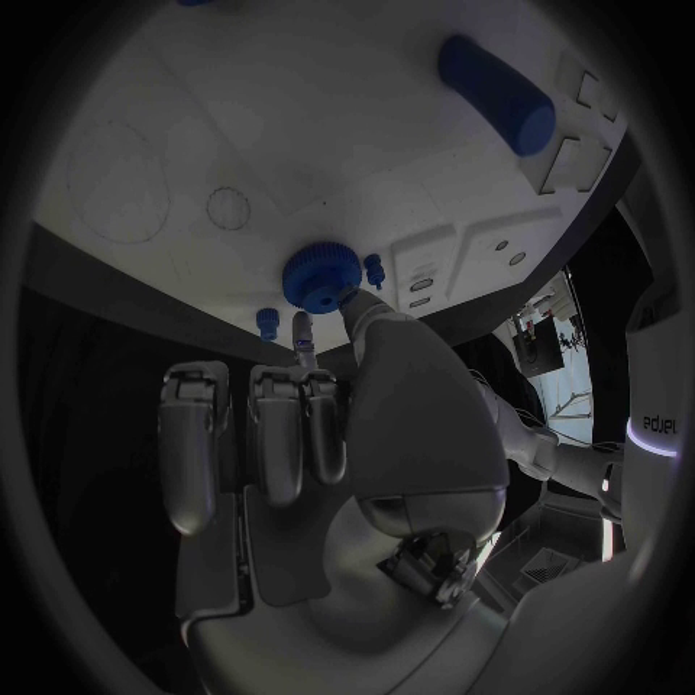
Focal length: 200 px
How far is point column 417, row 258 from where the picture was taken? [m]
Estimated at 0.142 m.
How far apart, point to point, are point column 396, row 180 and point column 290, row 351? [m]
roughly 0.253 m
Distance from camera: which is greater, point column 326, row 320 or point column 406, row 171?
Point column 326, row 320 is farther.
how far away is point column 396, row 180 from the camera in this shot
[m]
0.088 m from the camera.
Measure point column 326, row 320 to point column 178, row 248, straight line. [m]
My estimate is 0.164 m.
